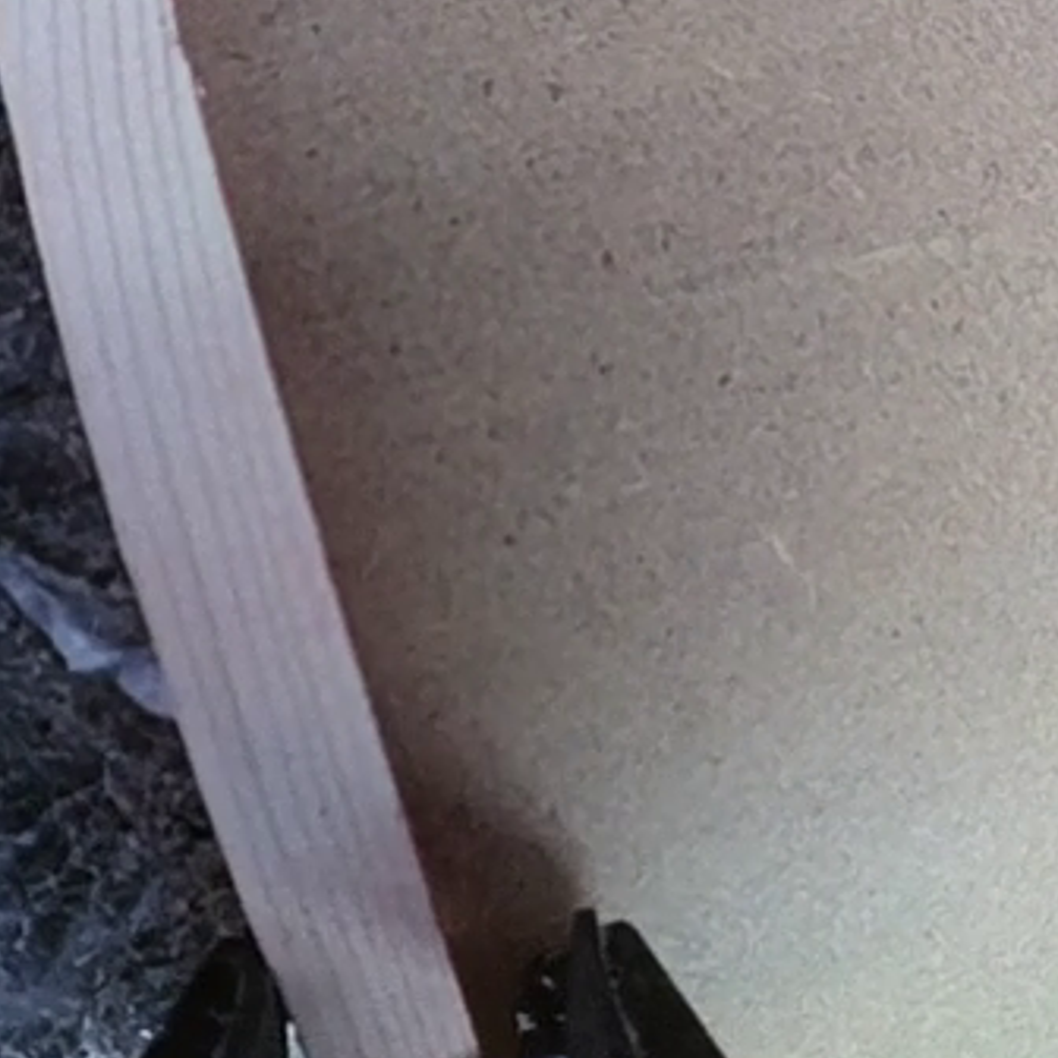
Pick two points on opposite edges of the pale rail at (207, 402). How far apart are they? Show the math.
True size ≈ 1.6 cm
Edges: (90, 436), (275, 383)
Size in the image = √((275 − 90)² + (436 − 383)²) = 192 px
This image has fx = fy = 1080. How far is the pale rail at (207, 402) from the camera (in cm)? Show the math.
Distance = focal length × true size / size in the image = 1080 × 1.6 / 192 = 9.0 cm
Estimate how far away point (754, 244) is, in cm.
9.6
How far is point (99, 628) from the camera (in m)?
0.102
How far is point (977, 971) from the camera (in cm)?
10.0
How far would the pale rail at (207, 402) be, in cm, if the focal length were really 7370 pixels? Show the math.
Distance = focal length × true size / size in the image = 7370 × 1.6 / 192 = 61.4 cm
